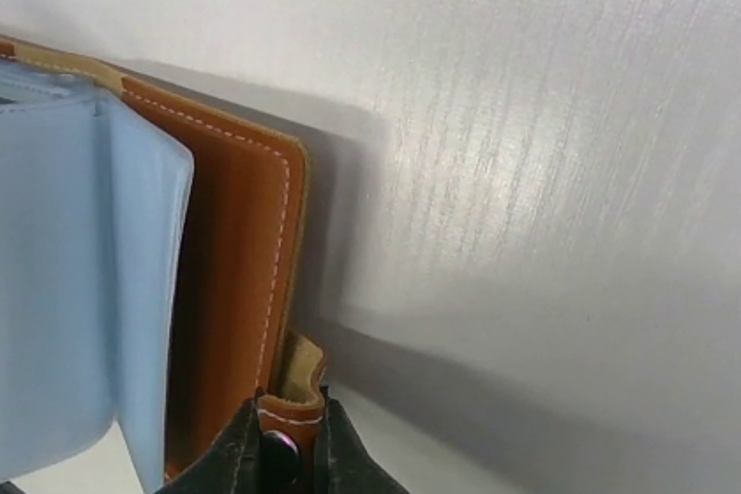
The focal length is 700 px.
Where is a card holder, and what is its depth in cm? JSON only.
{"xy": [22, 214], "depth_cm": 15.3}
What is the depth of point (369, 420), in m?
0.160
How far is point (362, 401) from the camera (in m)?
0.159
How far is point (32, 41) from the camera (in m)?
0.179
